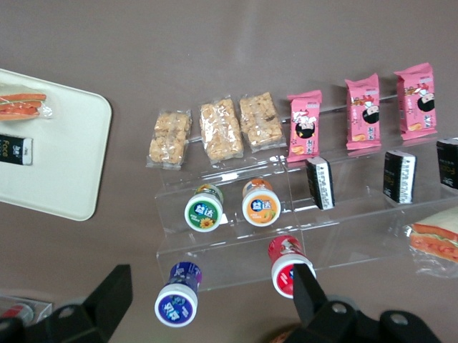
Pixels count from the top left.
closer one (the blue-lidded bottle, the tray)	The blue-lidded bottle.
the blue-lidded bottle width (real)	49 mm.
real length of the blue-lidded bottle	93 mm.
the green gum at (204,214) distance from the blue-lidded bottle at (177,301)	120 mm.
